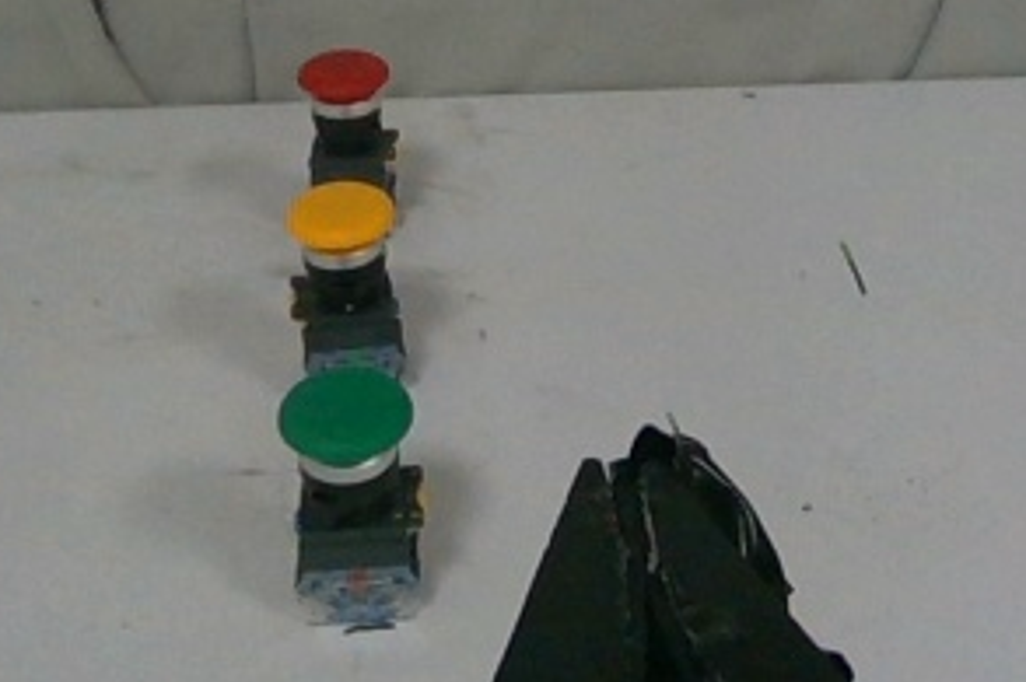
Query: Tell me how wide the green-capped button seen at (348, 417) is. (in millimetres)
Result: Roughly 36mm
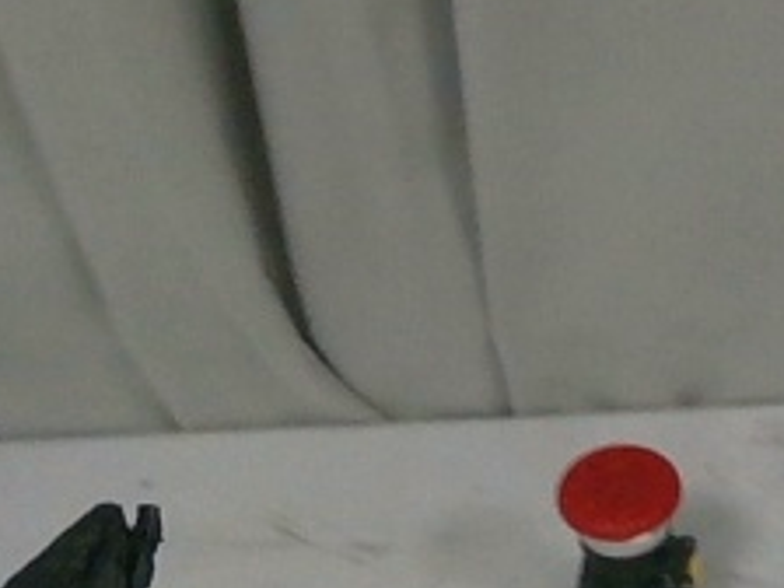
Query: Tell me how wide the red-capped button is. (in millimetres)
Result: Roughly 35mm
